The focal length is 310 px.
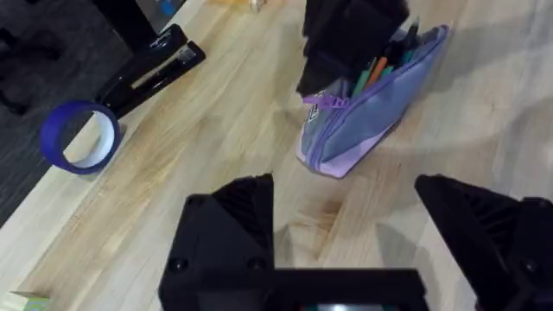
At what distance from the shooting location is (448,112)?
15.92 inches

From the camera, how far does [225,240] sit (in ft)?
0.381

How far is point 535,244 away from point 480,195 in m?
0.032

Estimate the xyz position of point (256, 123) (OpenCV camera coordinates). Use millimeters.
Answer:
(-25, -49, 442)

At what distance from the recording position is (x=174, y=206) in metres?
0.408

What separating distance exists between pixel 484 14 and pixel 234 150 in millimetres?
416

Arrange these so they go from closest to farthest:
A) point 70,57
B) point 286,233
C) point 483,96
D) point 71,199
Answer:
1. point 286,233
2. point 483,96
3. point 71,199
4. point 70,57

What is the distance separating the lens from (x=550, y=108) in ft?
1.266

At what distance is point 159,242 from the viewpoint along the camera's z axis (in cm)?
39.2

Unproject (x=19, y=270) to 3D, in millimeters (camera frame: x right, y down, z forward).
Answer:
(-327, 144, 404)

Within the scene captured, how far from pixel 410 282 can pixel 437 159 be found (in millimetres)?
335

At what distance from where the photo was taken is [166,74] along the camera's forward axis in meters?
0.494

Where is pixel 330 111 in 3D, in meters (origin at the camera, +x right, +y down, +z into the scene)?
(0.060, -0.050, 0.336)

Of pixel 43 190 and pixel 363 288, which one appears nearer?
pixel 363 288

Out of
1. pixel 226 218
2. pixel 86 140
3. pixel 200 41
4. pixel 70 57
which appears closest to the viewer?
pixel 226 218

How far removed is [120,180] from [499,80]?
20.77 inches

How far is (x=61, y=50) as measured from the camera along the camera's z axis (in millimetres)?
1876

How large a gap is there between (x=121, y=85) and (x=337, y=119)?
12.76 inches

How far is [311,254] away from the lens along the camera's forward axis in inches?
14.03

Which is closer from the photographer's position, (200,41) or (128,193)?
(128,193)

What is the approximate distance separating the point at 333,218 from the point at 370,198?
4.9 cm

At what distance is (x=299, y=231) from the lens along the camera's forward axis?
14.55 inches

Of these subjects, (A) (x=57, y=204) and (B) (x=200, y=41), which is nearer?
(A) (x=57, y=204)
